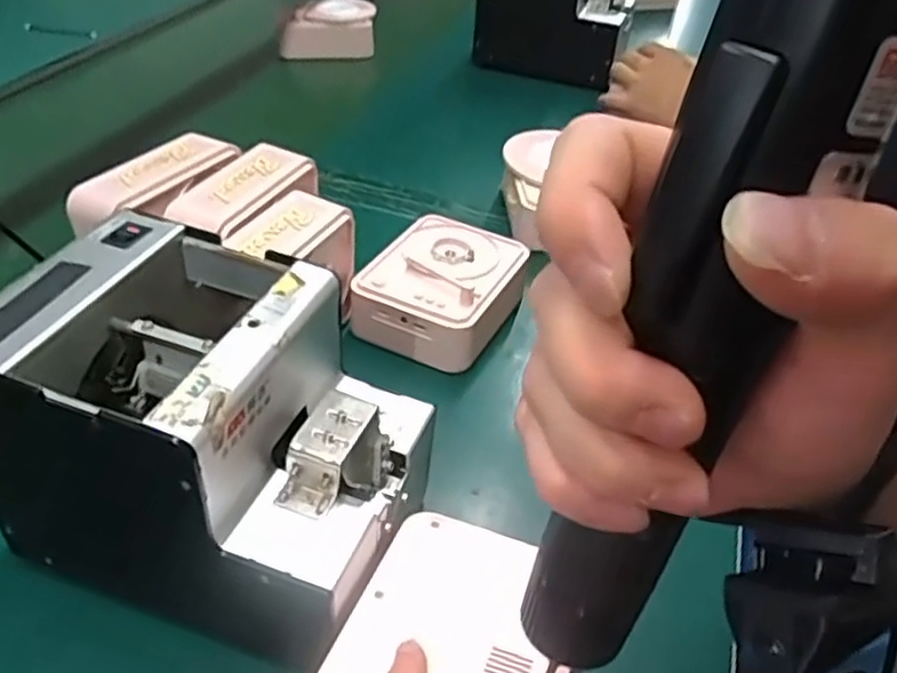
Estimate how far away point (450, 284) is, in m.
0.547
